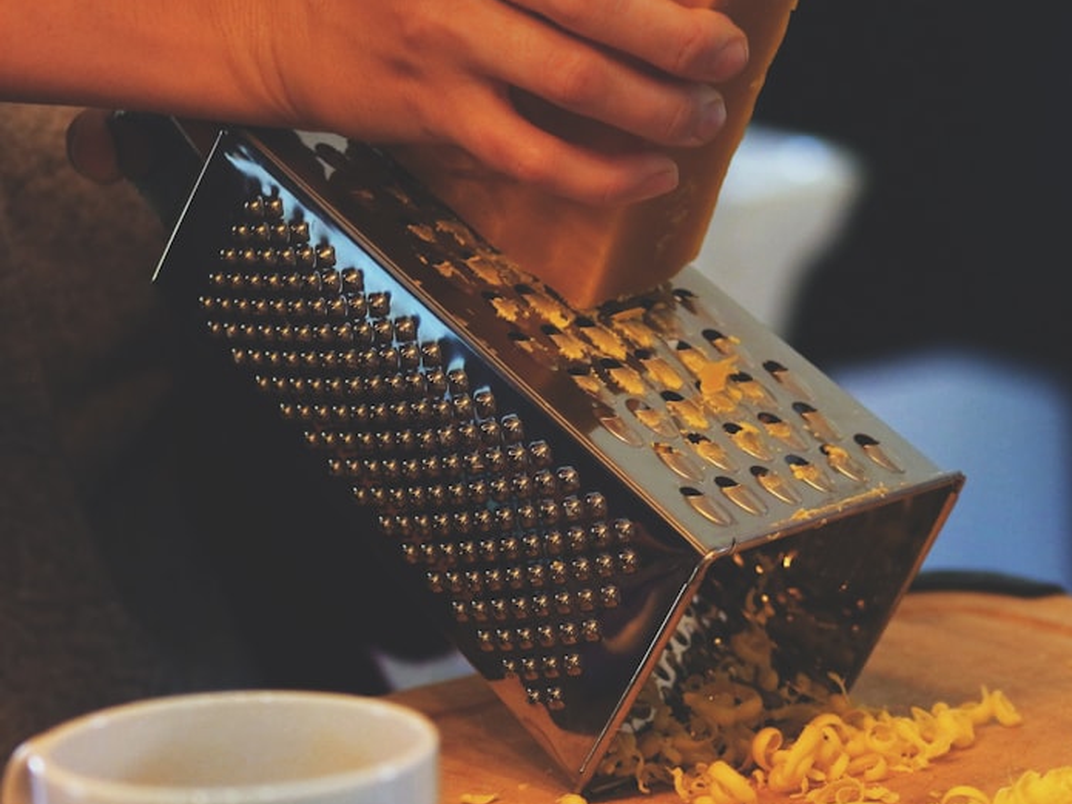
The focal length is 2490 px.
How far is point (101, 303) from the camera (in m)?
0.79
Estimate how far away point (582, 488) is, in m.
0.62
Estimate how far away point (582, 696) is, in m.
0.63
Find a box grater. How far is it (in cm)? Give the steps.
Pixel: (545, 437)
Edge pixels: (119, 122), (872, 641)
Size in the image = sqrt((872 - 119)^2 + (641 - 122)^2) = 915 px
True size ≈ 23.5 cm
Depth = focal length * true size / size in the image = 2490 * 23.5 / 915 = 64.0 cm
